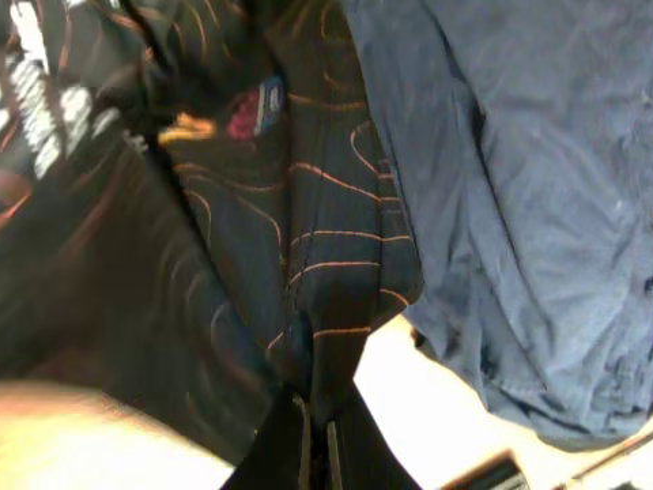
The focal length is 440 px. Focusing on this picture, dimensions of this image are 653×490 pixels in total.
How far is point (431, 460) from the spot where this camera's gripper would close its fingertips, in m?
0.348

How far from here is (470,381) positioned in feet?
1.100

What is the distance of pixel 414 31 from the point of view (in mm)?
259

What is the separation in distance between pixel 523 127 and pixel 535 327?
0.485ft

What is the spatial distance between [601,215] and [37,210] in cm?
35.1

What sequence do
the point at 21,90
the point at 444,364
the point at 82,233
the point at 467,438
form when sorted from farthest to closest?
the point at 467,438, the point at 444,364, the point at 82,233, the point at 21,90

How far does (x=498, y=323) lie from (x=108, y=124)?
11.40 inches

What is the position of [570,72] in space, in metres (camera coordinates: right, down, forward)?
(0.138, -0.098, 0.251)

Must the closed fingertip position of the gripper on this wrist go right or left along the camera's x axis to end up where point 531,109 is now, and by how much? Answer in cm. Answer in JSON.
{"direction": "right", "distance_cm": 11.7}

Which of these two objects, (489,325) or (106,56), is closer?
(106,56)

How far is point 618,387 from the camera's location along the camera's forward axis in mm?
361

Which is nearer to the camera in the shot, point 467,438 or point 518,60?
point 518,60

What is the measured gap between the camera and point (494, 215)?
0.299m

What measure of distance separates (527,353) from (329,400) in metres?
0.293

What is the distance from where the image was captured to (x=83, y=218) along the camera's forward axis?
26.7 centimetres

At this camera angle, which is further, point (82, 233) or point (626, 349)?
point (626, 349)

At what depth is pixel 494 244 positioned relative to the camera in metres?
0.305

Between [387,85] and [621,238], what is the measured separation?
18.2cm

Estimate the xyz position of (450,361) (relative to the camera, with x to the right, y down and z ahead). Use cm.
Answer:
(9.5, 8.9, 34.1)

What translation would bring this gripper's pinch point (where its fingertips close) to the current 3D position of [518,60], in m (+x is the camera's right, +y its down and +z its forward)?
(0.109, -0.136, 0.149)

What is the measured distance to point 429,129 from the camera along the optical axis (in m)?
0.281

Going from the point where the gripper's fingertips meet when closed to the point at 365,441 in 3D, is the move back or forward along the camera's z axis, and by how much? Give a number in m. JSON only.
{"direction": "back", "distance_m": 0.028}

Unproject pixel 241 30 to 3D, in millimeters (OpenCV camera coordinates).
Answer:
(-48, -121, 247)

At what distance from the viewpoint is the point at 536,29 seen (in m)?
0.245

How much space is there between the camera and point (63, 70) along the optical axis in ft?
0.791

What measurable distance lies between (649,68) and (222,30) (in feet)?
0.884

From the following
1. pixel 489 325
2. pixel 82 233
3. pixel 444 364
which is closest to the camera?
pixel 82 233
